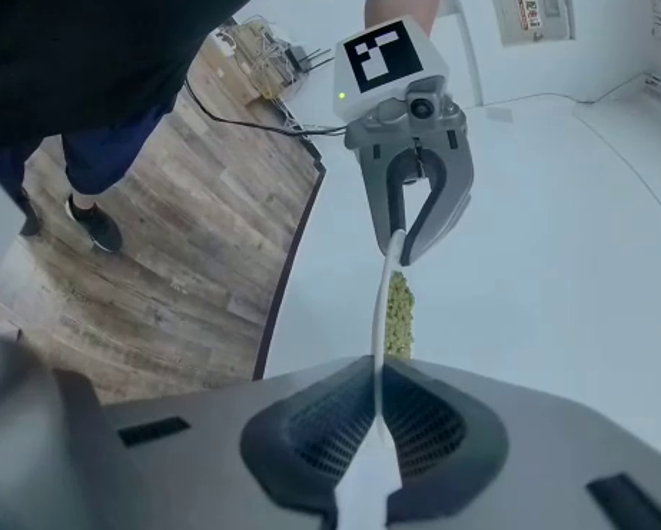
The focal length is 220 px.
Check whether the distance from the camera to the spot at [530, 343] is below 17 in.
no
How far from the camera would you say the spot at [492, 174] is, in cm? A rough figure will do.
92 cm
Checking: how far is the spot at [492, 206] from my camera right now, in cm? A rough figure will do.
85 cm
